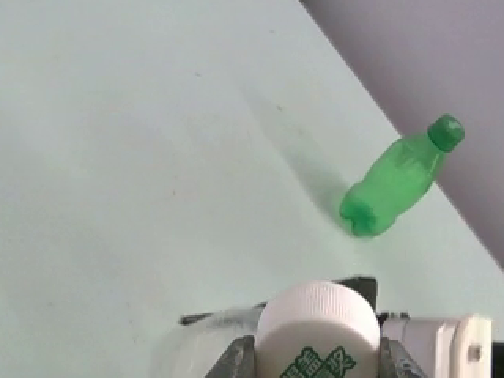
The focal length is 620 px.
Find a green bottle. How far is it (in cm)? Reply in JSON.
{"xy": [402, 175], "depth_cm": 61.2}
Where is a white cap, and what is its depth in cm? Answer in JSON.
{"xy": [317, 331], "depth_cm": 13.0}
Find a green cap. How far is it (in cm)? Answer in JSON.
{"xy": [446, 134], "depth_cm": 57.2}
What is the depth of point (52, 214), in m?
0.488
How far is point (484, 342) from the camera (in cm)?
23.1
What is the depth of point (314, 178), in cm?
68.2
